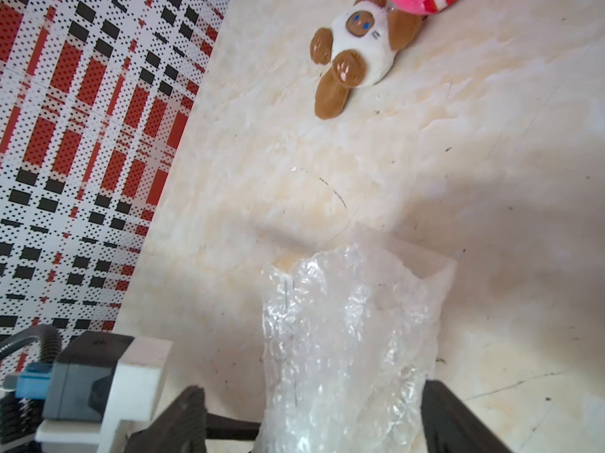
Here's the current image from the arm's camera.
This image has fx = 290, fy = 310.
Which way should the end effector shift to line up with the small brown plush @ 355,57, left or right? In the photo, the small brown plush @ 355,57 is found to the right of the gripper.
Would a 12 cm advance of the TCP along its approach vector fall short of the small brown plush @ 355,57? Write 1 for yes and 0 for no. 1
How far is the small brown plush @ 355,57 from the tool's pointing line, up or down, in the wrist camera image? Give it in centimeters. In the tool frame, the up-or-down offset from the tool line to the small brown plush @ 355,57 is 11.1 cm up.
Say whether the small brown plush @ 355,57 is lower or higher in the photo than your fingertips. The small brown plush @ 355,57 is higher in the photo.
